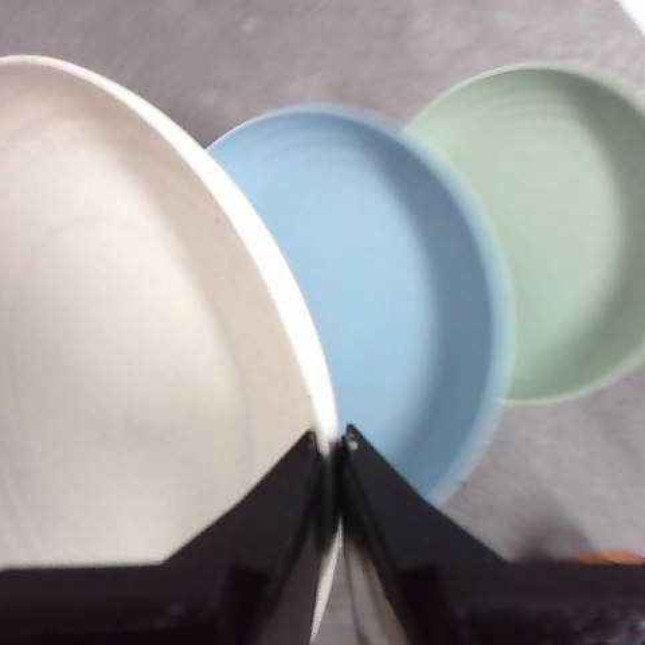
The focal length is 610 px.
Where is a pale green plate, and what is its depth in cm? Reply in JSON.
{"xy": [573, 168], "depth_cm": 36.1}
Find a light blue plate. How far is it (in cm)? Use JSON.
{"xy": [384, 242], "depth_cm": 27.7}
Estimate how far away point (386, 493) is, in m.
0.098
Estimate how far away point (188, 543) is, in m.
0.084
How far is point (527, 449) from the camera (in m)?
0.434
